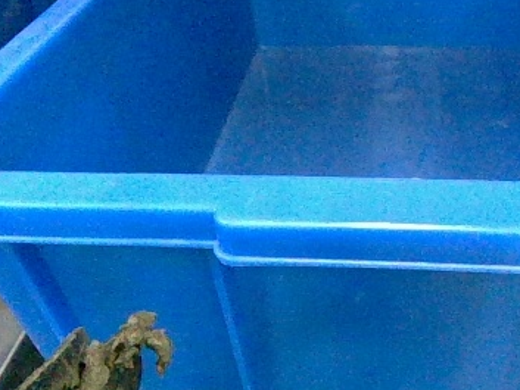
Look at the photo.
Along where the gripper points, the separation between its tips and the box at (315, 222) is 5.3 cm.
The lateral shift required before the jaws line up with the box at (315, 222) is 1.5 cm to the left.
